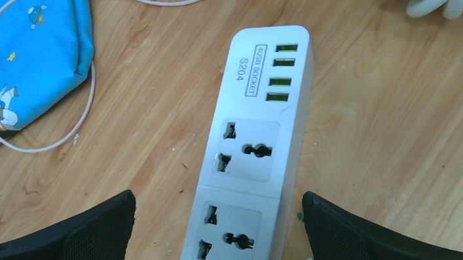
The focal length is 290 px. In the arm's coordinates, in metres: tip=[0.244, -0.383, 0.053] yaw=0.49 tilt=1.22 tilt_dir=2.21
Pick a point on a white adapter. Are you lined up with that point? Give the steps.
White adapter: at (242, 205)
Going straight down, the gripper lands at: (223, 198)
Error right in the picture ≈ 0.011 m
Error up in the picture ≈ -0.005 m
Picture right, in the arm's axes = (cos(yaw), sin(yaw)) = (cos(0.49), sin(0.49)) = (0.882, 0.471)
Picture up, in the arm's axes = (-sin(yaw), cos(yaw)) = (-0.471, 0.882)
Move = error right × picture right + error up × picture up = 0.011 × (0.882, 0.471) + (-0.005) × (-0.471, 0.882) = (0.012, 0.001) m
Goal = tip + move = (0.244, -0.383) + (0.012, 0.001) = (0.256, -0.382) m
Distance to move = √(0.012² + 0.001²) = 0.012 m
Lined up (within 0.02 m)? 0.012 < 0.02, so yes
